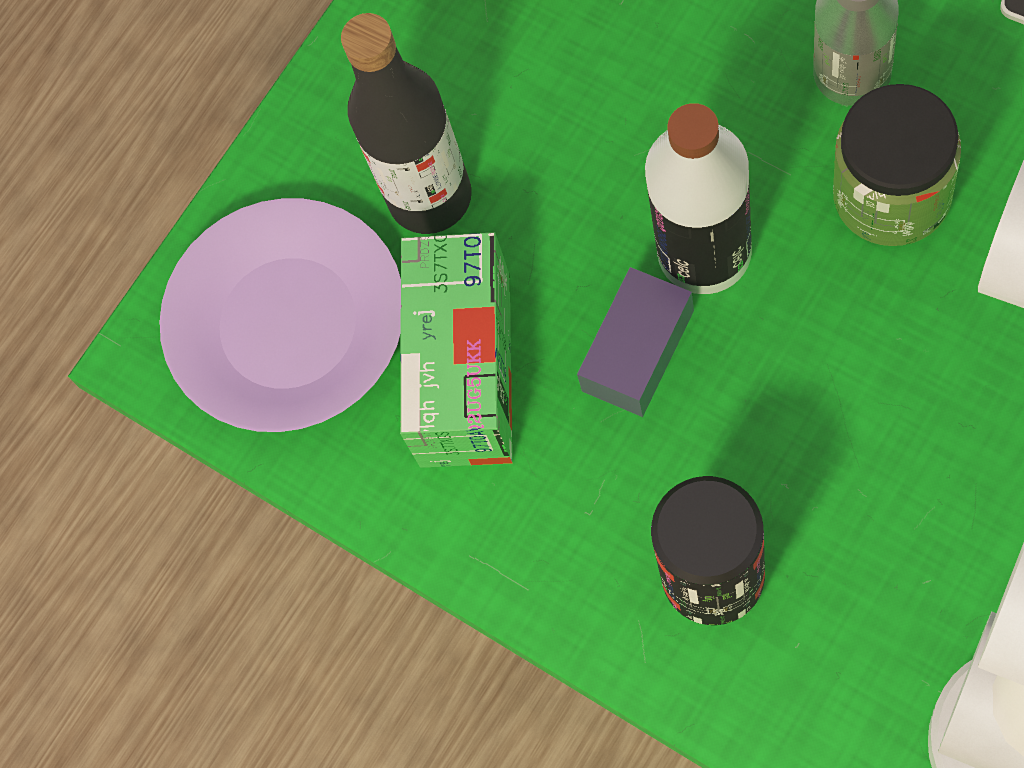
point-to-point distance the box at pixel (455, 350)–the jar at pixel (896, 165) (m):
0.30
distance camera to the jar at pixel (896, 165) (m):
1.29
sensor-to-point at (196, 462) distance (m):
2.13
3D distance between the bottle at pixel (700, 201) and the can at pixel (709, 549) (m):
0.21
the box at pixel (455, 350) depth from viewpoint (m):
1.31
the bottle at pixel (700, 201) observed depth (m):
1.25
